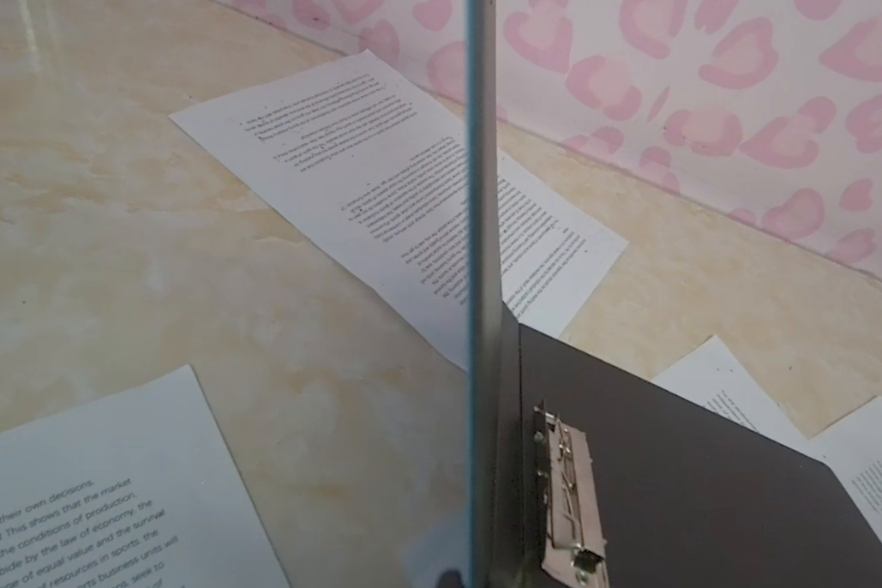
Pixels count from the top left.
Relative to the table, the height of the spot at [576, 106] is 24 millimetres.
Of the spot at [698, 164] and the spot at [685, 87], the spot at [698, 164] is lower.
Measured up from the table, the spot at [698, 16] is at 135 millimetres.
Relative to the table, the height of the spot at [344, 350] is 0 millimetres.
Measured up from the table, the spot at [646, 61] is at 86 millimetres.
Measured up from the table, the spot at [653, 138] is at 25 millimetres.
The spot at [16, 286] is 0 millimetres above the table.
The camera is 270 millimetres above the table.
